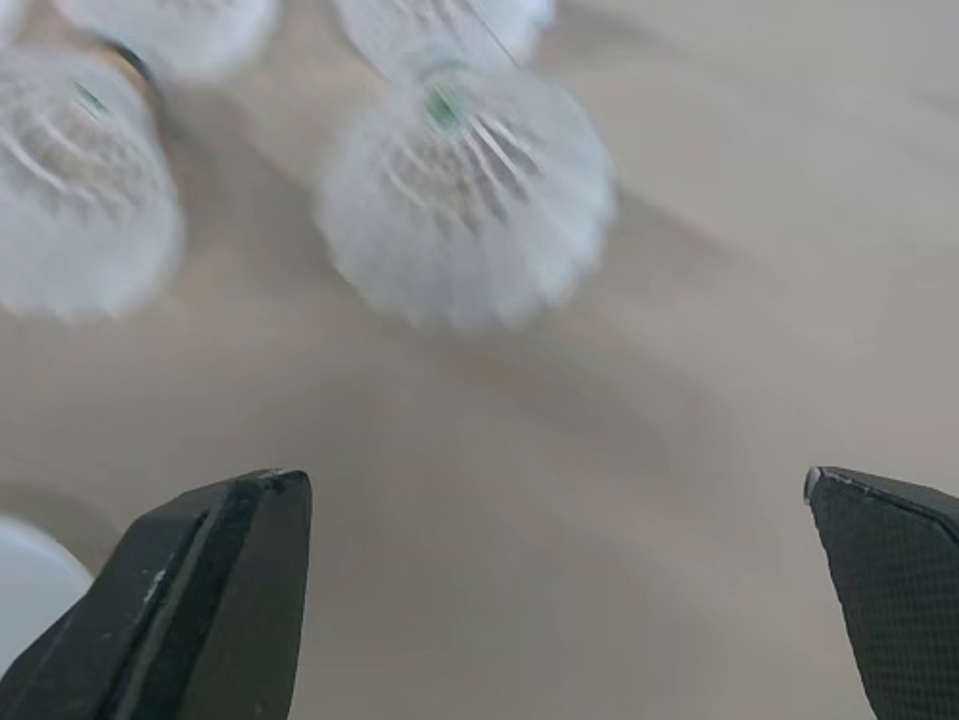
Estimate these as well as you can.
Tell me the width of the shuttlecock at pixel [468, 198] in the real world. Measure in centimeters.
Roughly 7.0 cm.
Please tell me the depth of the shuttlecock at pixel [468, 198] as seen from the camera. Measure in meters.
The camera is 0.186 m from the shuttlecock at pixel [468, 198].
